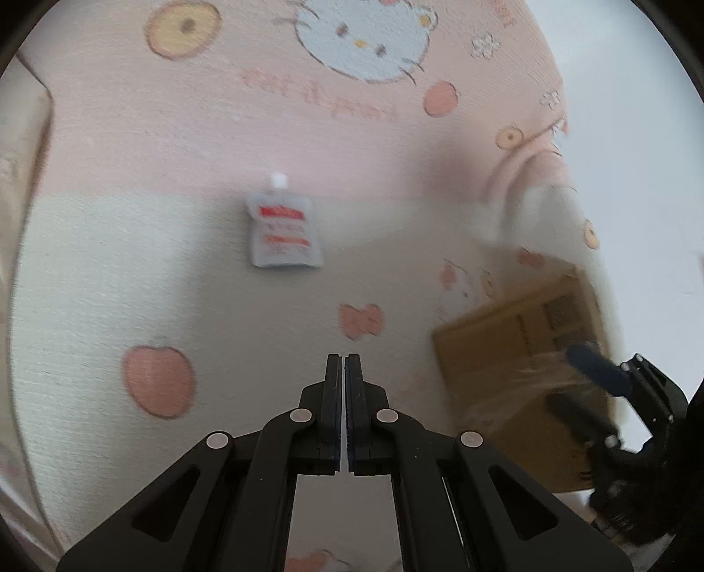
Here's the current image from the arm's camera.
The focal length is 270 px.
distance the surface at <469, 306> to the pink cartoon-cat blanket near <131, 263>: 40.9cm
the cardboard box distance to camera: 22.5cm
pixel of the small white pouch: <284, 232>
